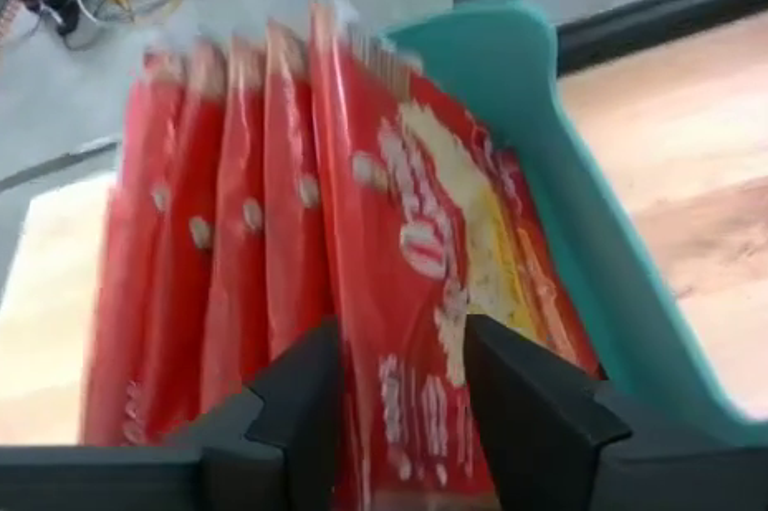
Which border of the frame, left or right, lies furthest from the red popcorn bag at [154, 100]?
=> right
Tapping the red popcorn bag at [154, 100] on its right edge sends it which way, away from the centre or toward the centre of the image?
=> away from the centre
